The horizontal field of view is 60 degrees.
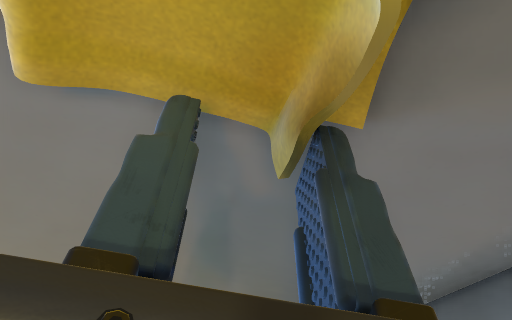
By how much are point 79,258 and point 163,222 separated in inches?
0.76

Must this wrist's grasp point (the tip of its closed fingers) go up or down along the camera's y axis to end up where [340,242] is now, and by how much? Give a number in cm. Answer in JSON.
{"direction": "down", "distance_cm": 2.3}

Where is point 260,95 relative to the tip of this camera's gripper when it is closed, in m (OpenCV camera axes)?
(0.003, -0.018, 0.002)

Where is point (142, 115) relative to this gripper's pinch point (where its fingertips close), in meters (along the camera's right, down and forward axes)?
(-0.046, -0.014, 0.034)

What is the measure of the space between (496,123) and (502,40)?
0.04 m

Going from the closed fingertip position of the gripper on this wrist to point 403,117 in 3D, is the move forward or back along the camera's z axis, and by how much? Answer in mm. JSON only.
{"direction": "forward", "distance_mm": 19}

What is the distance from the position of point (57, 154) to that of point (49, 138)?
13mm

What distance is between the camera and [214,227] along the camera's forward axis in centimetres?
26.9

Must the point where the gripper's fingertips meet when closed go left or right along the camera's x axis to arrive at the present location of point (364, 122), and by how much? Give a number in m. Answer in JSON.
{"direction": "right", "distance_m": 0.043}

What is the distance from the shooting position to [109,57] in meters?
0.15

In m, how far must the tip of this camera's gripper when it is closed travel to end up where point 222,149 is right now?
0.05

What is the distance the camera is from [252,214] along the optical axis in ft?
0.82

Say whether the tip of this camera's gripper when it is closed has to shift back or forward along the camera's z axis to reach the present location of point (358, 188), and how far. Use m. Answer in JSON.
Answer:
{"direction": "back", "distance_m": 0.036}

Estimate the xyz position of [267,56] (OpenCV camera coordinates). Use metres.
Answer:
(0.004, -0.033, 0.142)

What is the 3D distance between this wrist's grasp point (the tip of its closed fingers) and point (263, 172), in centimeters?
6.2

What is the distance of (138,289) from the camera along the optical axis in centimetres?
6.4

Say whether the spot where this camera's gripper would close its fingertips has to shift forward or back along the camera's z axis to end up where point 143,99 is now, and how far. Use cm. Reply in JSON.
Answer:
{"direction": "forward", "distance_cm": 2.5}

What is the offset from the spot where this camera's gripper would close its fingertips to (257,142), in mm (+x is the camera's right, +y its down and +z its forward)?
(2, -3, 41)

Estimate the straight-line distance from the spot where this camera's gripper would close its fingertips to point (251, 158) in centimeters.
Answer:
5.2

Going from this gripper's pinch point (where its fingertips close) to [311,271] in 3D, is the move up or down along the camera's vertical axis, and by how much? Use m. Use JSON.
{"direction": "down", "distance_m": 0.034}
